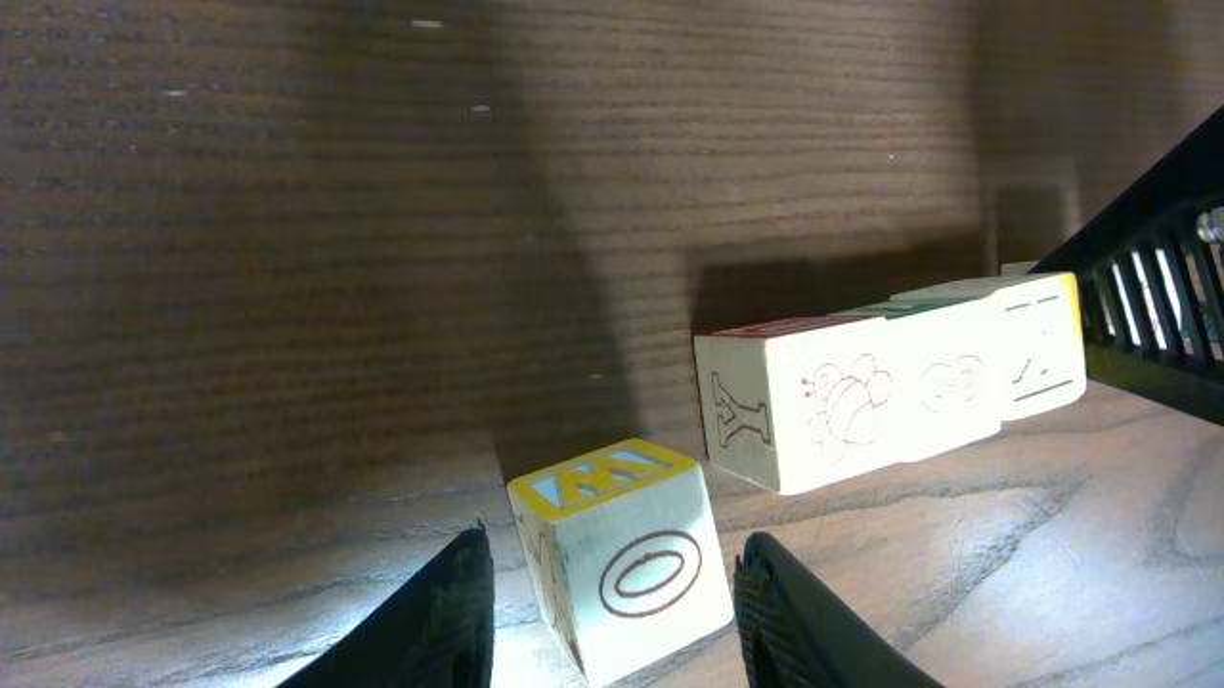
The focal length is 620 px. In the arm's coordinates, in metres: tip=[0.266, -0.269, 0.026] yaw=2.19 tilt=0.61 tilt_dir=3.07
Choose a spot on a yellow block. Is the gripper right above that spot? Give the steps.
Yellow block: pixel (593, 478)
Spot straight below the gripper: (538, 507)
Offset right in the image ≈ 0.004 m
Offset up in the image ≈ 0.011 m
Image right, in the arm's axes = (cos(yaw), sin(yaw)) = (cos(2.19), sin(2.19)) = (-0.580, 0.814)
Image up, in the arm's axes = (-sin(yaw), cos(yaw)) = (-0.814, -0.580)
Move = offset right × image right + offset up × image up = 0.004 × (-0.580, 0.814) + 0.011 × (-0.814, -0.580) = (-0.011, -0.003) m
Goal = tip + move = (0.266, -0.269) + (-0.011, -0.003) = (0.255, -0.272) m
Distance to move = √((-0.011)² + (-0.003)²) = 0.011 m
Lined up (within 0.02 m)? 0.011 < 0.02, so yes
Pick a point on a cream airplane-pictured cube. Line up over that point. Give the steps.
Cream airplane-pictured cube: pixel (1035, 299)
Spot straight below the gripper: (538, 507)
Offset right in the image ≈ 0.106 m
Offset up in the image ≈ 0.046 m
Image right, in the arm's axes = (cos(yaw), sin(yaw)) = (cos(2.19), sin(2.19)) = (-0.580, 0.814)
Image up, in the arm's axes = (-sin(yaw), cos(yaw)) = (-0.814, -0.580)
Move = offset right × image right + offset up × image up = 0.106 × (-0.580, 0.814) + 0.046 × (-0.814, -0.580) = (-0.099, 0.060) m
Goal = tip + move = (0.266, -0.269) + (-0.099, 0.060) = (0.167, -0.209) m
Distance to move = √((-0.099)² + 0.060²) = 0.116 m
Lined up before the move (within 0.02 m)? 0.116 ≥ 0.02, so no
